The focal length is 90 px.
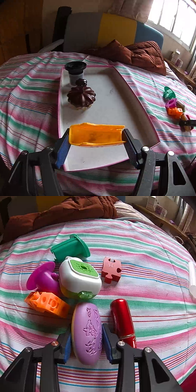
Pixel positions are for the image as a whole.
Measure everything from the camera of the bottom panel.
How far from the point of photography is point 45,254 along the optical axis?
6.62 inches

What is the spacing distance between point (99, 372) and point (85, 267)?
14.2 cm

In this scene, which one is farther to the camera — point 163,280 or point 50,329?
point 163,280

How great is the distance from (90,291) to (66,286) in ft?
0.093

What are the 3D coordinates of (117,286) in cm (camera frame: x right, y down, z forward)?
(3.3, -1.3, 15.0)

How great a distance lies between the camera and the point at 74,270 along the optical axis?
0.305ft

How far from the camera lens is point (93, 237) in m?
0.201

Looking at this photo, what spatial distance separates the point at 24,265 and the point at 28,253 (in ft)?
0.141

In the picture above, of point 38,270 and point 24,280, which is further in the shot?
point 24,280

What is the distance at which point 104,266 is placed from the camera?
0.148 metres

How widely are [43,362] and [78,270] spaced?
94 millimetres

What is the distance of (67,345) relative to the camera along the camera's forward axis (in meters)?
0.072

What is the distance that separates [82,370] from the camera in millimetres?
90

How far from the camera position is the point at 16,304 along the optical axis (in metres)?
0.118

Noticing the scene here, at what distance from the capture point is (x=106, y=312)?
129 mm

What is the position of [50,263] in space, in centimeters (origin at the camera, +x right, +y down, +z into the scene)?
(-6.3, -4.3, 10.9)

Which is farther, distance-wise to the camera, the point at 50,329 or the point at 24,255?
the point at 24,255
